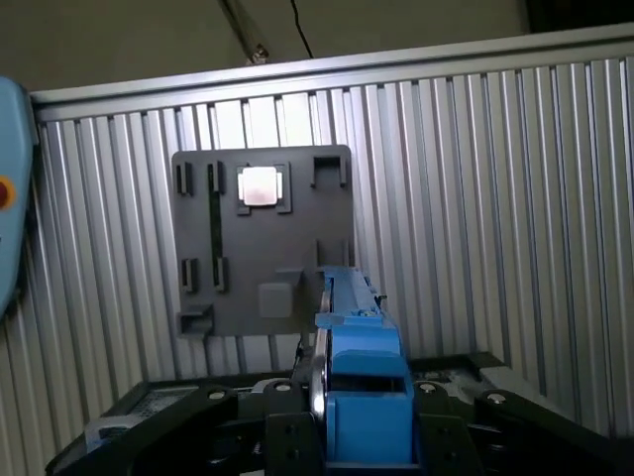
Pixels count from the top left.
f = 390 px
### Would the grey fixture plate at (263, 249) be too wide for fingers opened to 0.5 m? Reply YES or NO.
NO

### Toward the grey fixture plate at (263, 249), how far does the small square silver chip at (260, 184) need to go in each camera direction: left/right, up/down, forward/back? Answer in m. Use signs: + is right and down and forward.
(+0.001, +0.072, +0.017)

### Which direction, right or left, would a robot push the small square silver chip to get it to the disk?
right

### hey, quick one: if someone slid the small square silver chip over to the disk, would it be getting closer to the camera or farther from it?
closer

